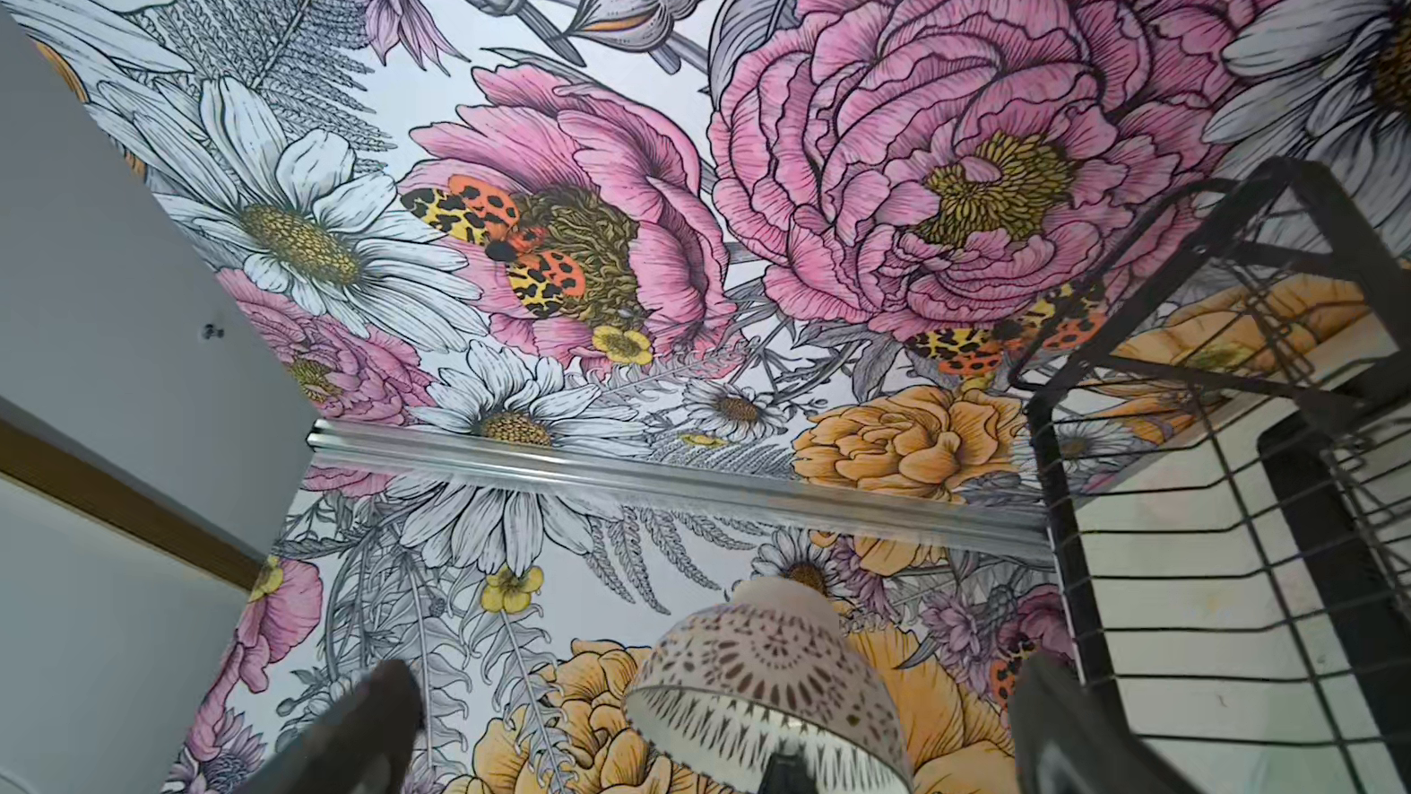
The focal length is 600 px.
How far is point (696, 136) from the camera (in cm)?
39.3
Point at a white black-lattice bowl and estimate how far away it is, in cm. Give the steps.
Pixel: (755, 683)
Opposite edges: (662, 639), (903, 747)
Apparent span = √((903 - 662)² + (747 - 639)²) = 264 px
True span ≈ 9.2 cm
Distance = focal length × true span / apparent span = 600 × 9.2 / 264 = 20.9 cm
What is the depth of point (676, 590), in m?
0.73
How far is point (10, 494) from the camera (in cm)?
139.7
